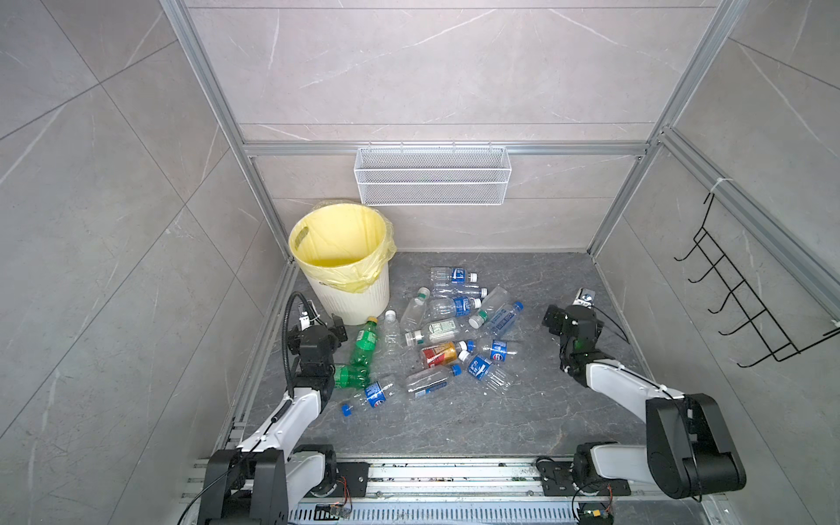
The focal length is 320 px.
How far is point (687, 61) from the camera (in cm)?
78.5
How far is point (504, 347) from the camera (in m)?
0.91
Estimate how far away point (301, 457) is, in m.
0.61
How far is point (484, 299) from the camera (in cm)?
105.1
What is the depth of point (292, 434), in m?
0.51
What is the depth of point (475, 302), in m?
1.03
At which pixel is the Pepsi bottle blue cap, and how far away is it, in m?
(375, 394), 0.827 m
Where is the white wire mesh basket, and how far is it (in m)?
(457, 183), 0.952 m
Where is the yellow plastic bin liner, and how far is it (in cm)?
(347, 246), 103.3 cm
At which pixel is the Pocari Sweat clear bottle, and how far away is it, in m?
(446, 307), 1.054 m
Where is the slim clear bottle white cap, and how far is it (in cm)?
(393, 346), 97.3 cm
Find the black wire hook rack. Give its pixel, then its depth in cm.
(781, 348), 59.1 cm
